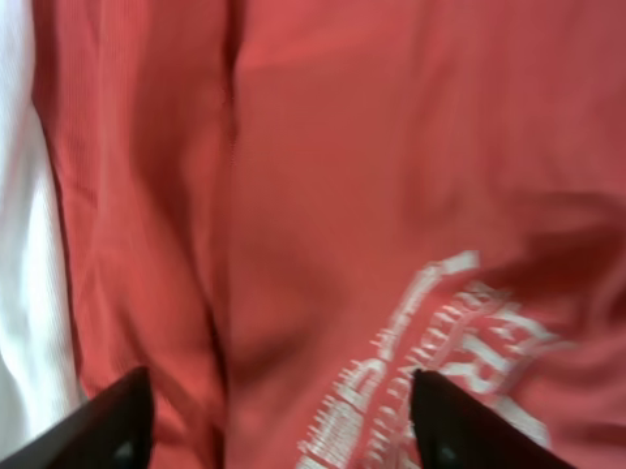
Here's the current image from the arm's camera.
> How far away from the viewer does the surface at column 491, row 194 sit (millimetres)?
155
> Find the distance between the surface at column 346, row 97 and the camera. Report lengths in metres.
0.141
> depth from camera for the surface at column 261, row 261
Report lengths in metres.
0.139
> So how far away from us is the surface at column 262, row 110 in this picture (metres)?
0.136
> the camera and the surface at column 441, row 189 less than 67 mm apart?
nope
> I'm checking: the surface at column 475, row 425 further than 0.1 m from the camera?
nope
